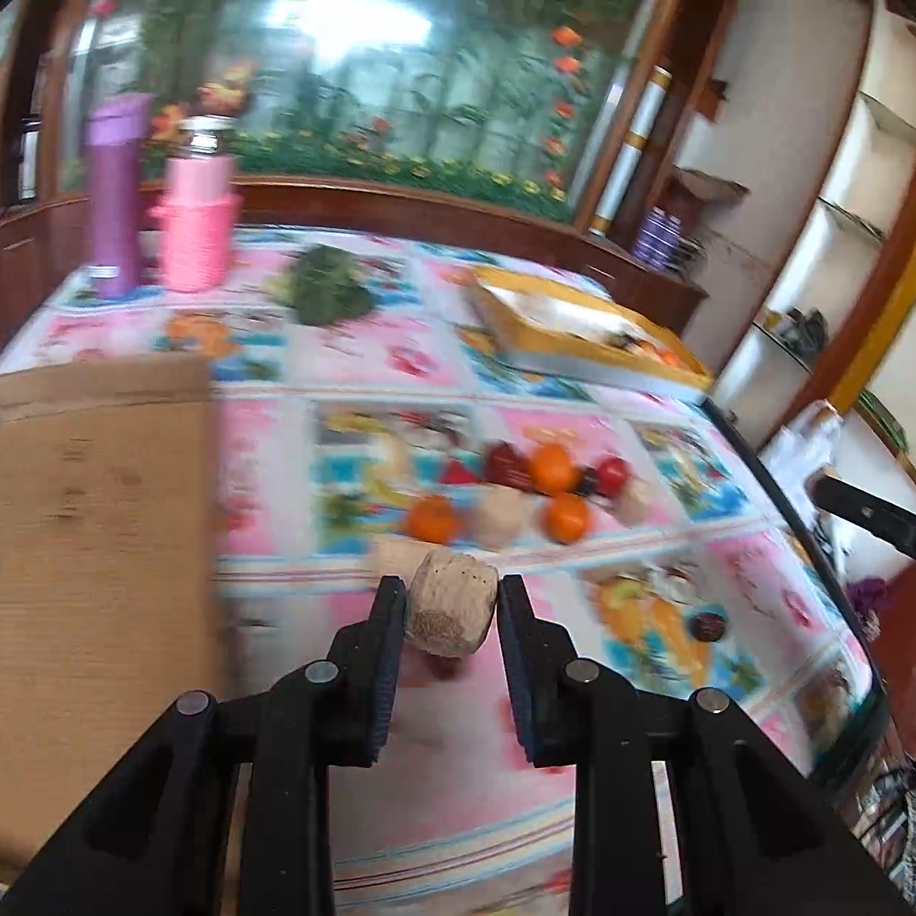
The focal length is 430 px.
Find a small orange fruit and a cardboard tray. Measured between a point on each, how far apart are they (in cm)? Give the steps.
Small orange fruit: pixel (568, 513), depth: about 25.7 cm
Cardboard tray: pixel (530, 348), depth: about 38.6 cm
Offset in the image plane: about 14.1 cm
Depth offset = 38.6 - 25.7 = 12.9 cm
Straight-line distance = sqrt(offset in the image plane^2 + depth offset^2) = sqrt(14.1^2 + 12.9^2) = 19.1 cm
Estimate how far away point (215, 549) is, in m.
0.20
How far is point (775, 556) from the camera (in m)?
0.33
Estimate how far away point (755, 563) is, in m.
0.31
